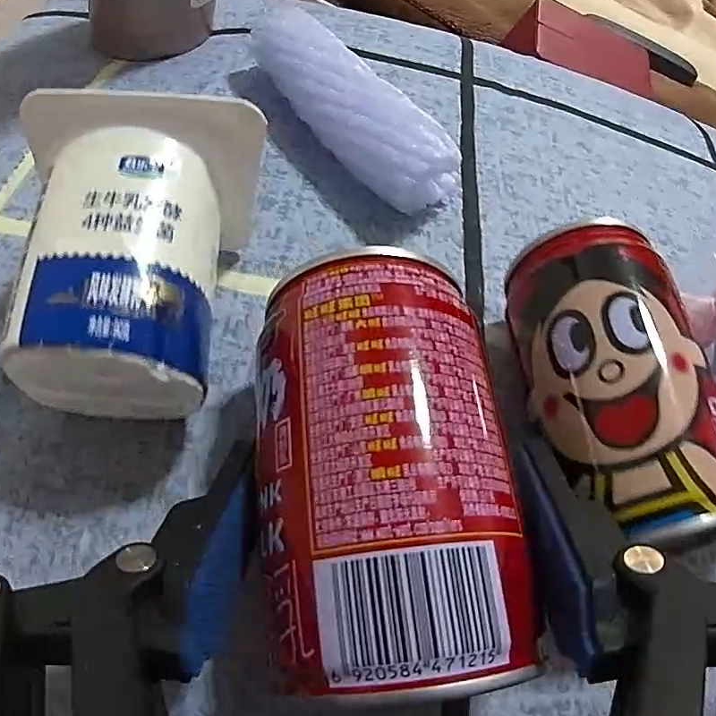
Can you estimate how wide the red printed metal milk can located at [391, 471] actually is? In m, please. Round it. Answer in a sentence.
The width across the red printed metal milk can located at [391, 471] works out to 0.04 meters.
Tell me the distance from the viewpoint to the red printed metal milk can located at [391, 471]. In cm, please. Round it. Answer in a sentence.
The camera sees the red printed metal milk can located at [391, 471] at a depth of 8 centimeters.
